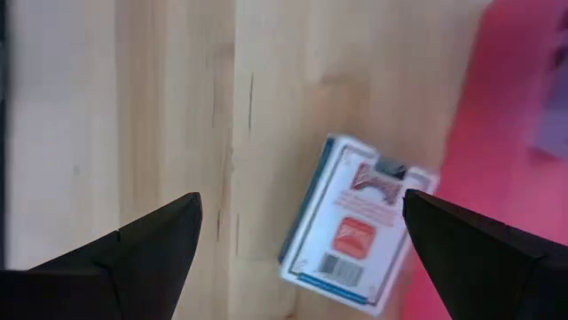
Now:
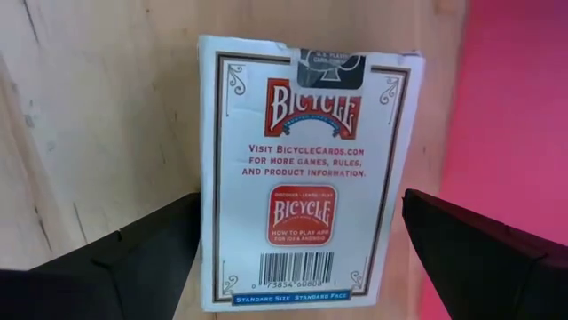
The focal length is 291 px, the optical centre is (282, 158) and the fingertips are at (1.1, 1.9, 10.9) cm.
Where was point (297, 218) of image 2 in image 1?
[351, 238]
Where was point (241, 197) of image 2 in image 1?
[327, 215]
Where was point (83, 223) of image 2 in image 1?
[240, 225]
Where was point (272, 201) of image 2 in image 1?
[342, 223]
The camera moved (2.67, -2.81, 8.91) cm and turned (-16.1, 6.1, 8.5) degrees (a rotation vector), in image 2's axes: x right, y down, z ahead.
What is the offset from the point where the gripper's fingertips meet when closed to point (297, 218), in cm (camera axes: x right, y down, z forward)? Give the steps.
In image 1: (351, 238)
Lens distortion: small
With the camera's turn undone = (351, 238) rotated by (16.1, -6.1, -8.5) degrees = (322, 146)
Shift in y = 146 − 218 = -72 px
Pixels from centre = 146 − 158 = -12 px
Depth = (focal length × move down − pixels from centre × move ahead) ÷ shift = (291 × (-2.81) − (-12) × 8.91) ÷ (-72) = (-817.71 − (-106.92)) ÷ (-72) = -710.79 ÷ (-72) = 9.9 cm
Right of the camera = (x − centre x) × depth ÷ focal length = (297 − 282) × 9.9 ÷ 291 = 0.5 cm
Down from the camera = (y − centre y) × depth ÷ focal length = (218 − 158) × 9.9 ÷ 291 = 2.0 cm
Offset = (right, down, depth) − fingertips = (0.5, 2.0, 9.9) − (1.1, 1.9, 10.9) = (-0.6, 0.1, -1.0) cm
Would closing now pinch that exact spot? yes
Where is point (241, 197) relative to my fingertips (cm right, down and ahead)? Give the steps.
In image 1: (327, 215)
Lens distortion: small
With the camera's turn undone = (327, 215) rotated by (16.1, -6.1, -8.5) degrees = (297, 128)
Shift in y = 128 − 197 = -69 px
Pixels from centre = 128 − 158 = -30 px
Depth = (focal length × move down − pixels from centre × move ahead) ÷ shift = (291 × (-2.81) − (-30) × 8.91) ÷ (-69) = (-817.71 − (-267.3)) ÷ (-69) = -550.41 ÷ (-69) = 8.0 cm
Right of the camera = (x − centre x) × depth ÷ focal length = (241 − 282) × 8.0 ÷ 291 = -1.1 cm
Down from the camera = (y − centre y) × depth ÷ focal length = (197 − 158) × 8.0 ÷ 291 = 1.1 cm
Offset = (right, down, depth) − fingertips = (-1.1, 1.1, 8.0) − (1.1, 1.9, 10.9) = (-2.2, -0.8, -2.9) cm
Would closing now pinch that exact spot? maybe
